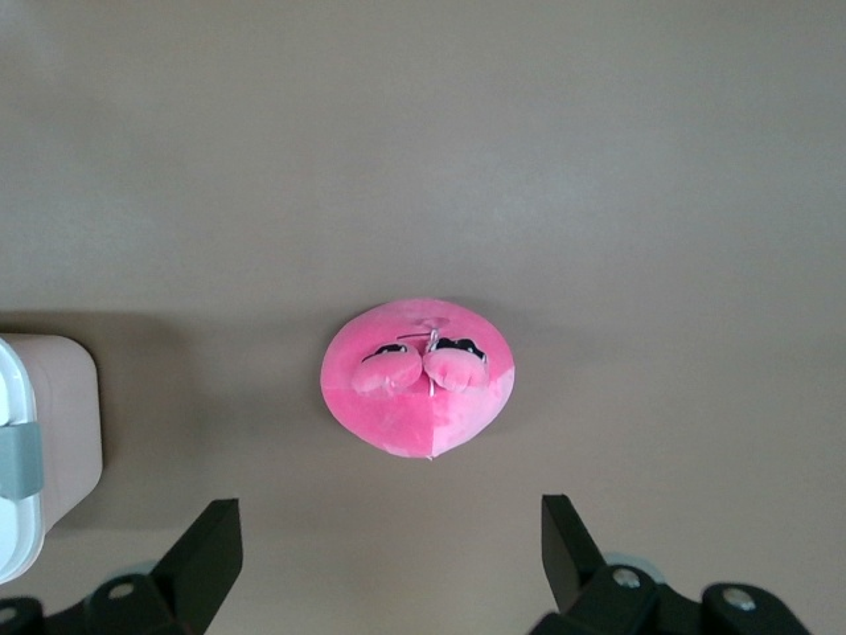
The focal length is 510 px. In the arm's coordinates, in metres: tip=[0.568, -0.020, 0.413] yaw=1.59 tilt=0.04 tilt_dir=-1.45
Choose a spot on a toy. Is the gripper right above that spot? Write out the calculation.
Toy: at (418, 371)
Going straight down, the gripper lands at: (421, 356)
Offset right in the picture ≈ -0.002 m
Offset up in the picture ≈ -0.011 m
Picture right, in the arm's axes = (cos(yaw), sin(yaw)) = (cos(1.59), sin(1.59)) = (-0.019, 1.000)
Picture up, in the arm's axes = (-sin(yaw), cos(yaw)) = (-1.000, -0.019)
Move = offset right * picture right + offset up * picture up = -0.002 * (-0.019, 1.000) + (-0.011) * (-1.000, -0.019) = (0.011, -0.002) m
Target = tip + move = (0.568, -0.020) + (0.011, -0.002) = (0.579, -0.022) m
Length of the move = sqrt(0.011^2 + (-0.002)^2) = 0.011 m
Lined up (within 0.02 m)? 0.011 < 0.02, so yes
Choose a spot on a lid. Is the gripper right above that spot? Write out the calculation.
Lid: at (21, 472)
Going straight down, the gripper lands at: (421, 356)
Offset right in the picture ≈ -0.348 m
Offset up in the picture ≈ -0.100 m
Picture right, in the arm's axes = (cos(yaw), sin(yaw)) = (cos(1.59), sin(1.59)) = (-0.019, 1.000)
Picture up, in the arm's axes = (-sin(yaw), cos(yaw)) = (-1.000, -0.019)
Move = offset right * picture right + offset up * picture up = -0.348 * (-0.019, 1.000) + (-0.100) * (-1.000, -0.019) = (0.107, -0.346) m
Target = tip + move = (0.568, -0.020) + (0.107, -0.346) = (0.675, -0.366) m
Length of the move = sqrt(0.107^2 + (-0.346)^2) = 0.362 m
Lined up (within 0.02 m)? 0.362 >= 0.02, so no
